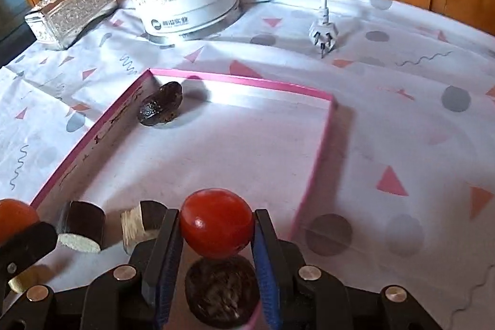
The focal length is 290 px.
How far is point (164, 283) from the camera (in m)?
0.078
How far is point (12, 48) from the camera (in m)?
0.653
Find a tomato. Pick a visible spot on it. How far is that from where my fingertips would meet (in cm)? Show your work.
Where the fingertips would meet: pixel (218, 219), depth: about 12.9 cm
Tomato: pixel (216, 222), depth: about 10.6 cm
Ahead = object depth - fingertip depth = 10.6 - 12.9 = -2.3 cm
Right of the fingertips: about -0.1 cm
Down from the fingertips: about -0.5 cm
Straight-line distance = sqrt(ahead^2 + right^2 + down^2) = sqrt((-2.3)^2 + (-0.1)^2 + (-0.5)^2) = 2.4 cm
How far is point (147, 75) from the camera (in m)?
0.290
